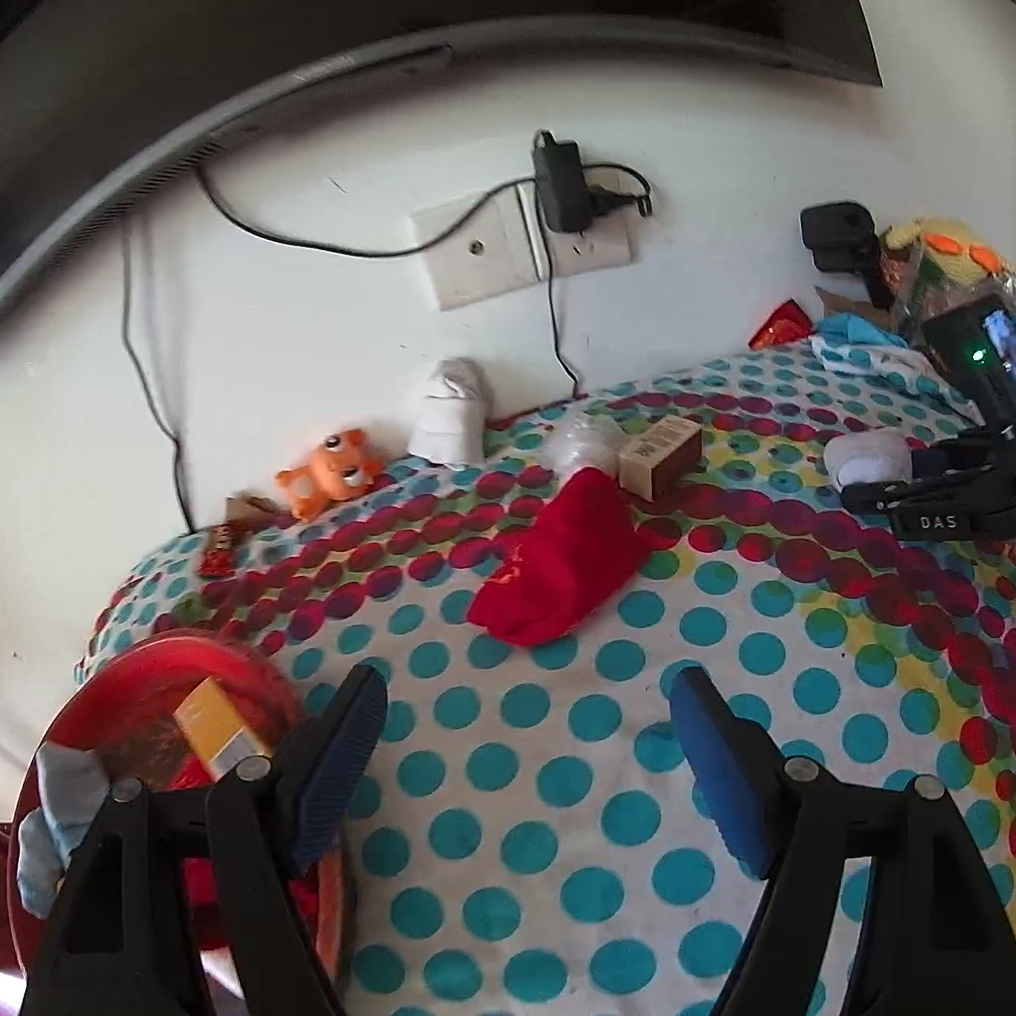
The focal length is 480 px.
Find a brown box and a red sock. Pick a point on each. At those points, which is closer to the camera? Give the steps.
Brown box: pixel (659, 454), depth ≈ 29.5 cm
Red sock: pixel (564, 563), depth ≈ 22.4 cm
Compare the depths: 22.4 < 29.5
Closer to the camera: red sock
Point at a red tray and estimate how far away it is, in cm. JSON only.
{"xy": [144, 664], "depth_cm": 26.0}
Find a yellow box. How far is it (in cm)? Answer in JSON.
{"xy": [218, 728], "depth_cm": 17.9}
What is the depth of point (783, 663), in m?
0.203
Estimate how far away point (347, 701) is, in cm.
9.3
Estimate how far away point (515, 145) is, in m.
0.276
